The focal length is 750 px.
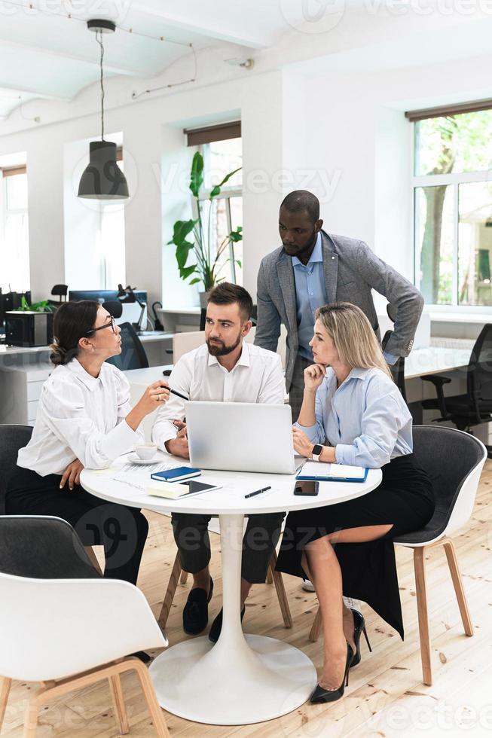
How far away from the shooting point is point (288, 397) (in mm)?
3607

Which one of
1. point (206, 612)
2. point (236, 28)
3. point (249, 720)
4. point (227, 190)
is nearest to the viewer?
point (249, 720)

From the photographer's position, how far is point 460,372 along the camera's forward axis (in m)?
5.69

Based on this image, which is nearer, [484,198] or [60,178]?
[484,198]

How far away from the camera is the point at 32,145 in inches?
368

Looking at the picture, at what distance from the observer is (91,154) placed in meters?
6.66

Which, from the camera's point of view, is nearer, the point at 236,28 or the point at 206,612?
the point at 206,612

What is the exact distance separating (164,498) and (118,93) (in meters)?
6.74

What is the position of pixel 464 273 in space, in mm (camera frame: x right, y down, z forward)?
(1953, -852, 6676)

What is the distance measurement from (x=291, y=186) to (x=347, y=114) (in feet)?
2.76

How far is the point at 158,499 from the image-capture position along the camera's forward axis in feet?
6.99

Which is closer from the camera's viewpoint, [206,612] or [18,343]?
[206,612]

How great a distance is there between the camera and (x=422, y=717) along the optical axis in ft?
7.66

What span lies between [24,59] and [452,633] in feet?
22.6

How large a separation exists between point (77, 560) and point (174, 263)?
6142 mm

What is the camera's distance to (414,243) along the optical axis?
697 cm

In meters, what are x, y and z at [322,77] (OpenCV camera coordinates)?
(0.66, -2.52, 6.45)

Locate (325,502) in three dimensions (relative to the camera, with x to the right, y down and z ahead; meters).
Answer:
(0.22, 0.38, 2.11)

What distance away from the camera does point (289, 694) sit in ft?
7.97

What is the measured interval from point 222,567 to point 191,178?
222 inches

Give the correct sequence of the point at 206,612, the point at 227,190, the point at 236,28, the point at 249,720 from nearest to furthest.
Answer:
the point at 249,720, the point at 206,612, the point at 236,28, the point at 227,190

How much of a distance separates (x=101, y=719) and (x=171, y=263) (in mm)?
5920

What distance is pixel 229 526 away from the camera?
243 centimetres
